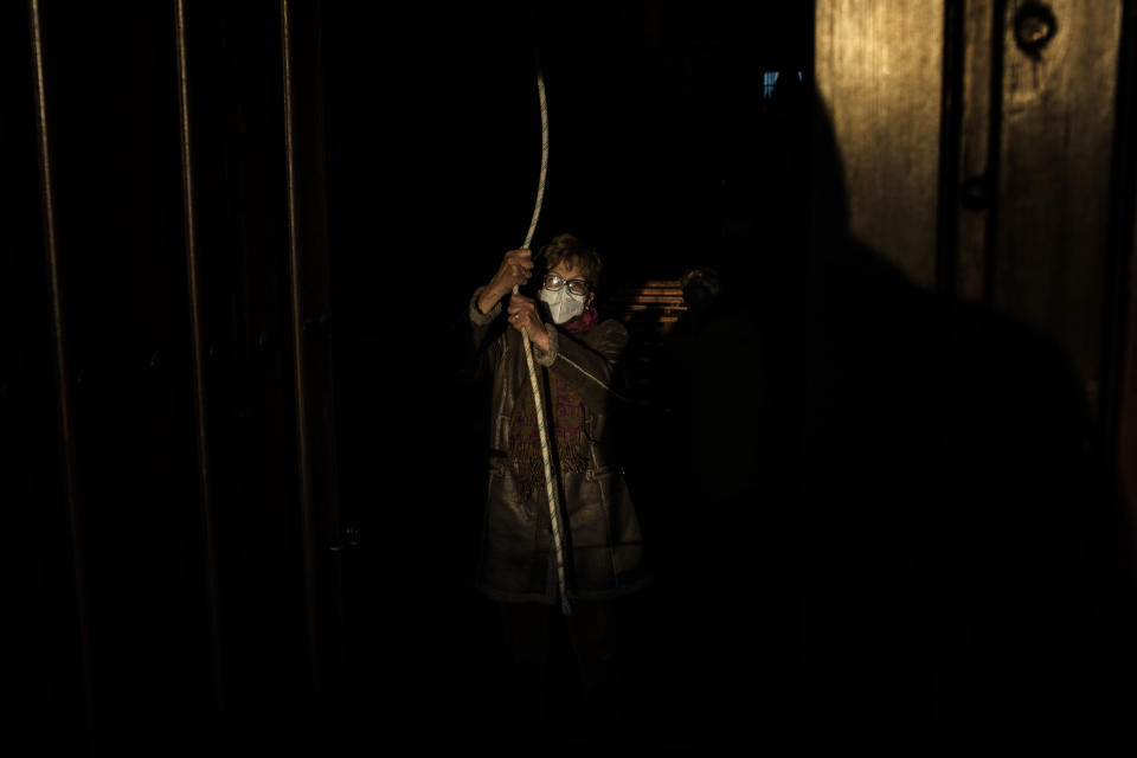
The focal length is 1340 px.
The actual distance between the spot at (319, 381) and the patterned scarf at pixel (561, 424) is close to 1.3 m.
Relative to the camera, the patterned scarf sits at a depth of 4.6 m.
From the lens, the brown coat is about 4.5 m away.
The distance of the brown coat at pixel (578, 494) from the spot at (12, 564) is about 2.1 m.
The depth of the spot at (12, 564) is 2.7 m.
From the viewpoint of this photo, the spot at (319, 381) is 3.4 m away.
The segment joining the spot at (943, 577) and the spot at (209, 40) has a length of 2.1 m.
